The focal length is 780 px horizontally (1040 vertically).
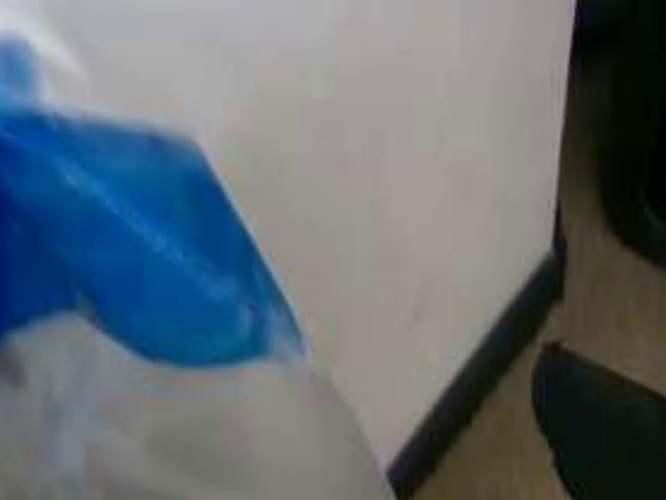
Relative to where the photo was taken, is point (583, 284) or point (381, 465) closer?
point (381, 465)

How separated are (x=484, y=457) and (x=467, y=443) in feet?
0.06

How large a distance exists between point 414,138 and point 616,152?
1.061 ft

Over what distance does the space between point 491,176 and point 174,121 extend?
0.31 metres

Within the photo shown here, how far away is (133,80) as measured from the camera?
0.32 m

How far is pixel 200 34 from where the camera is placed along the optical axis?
1.119 feet

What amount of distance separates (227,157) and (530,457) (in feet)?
1.35

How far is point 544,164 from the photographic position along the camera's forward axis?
0.66 metres

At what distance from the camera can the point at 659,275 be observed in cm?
77.9

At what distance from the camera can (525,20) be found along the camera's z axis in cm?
55.9

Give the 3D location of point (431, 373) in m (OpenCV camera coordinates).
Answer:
(0.074, 0.074, 0.633)

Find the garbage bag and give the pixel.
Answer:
(15,272)

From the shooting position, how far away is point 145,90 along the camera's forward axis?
1.067 ft

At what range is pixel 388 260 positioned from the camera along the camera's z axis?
526 millimetres

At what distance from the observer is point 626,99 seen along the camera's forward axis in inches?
28.69

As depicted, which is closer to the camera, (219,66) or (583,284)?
(219,66)

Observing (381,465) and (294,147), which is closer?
(294,147)

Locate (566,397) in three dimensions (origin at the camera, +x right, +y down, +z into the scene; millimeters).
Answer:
(34, 17, 125)
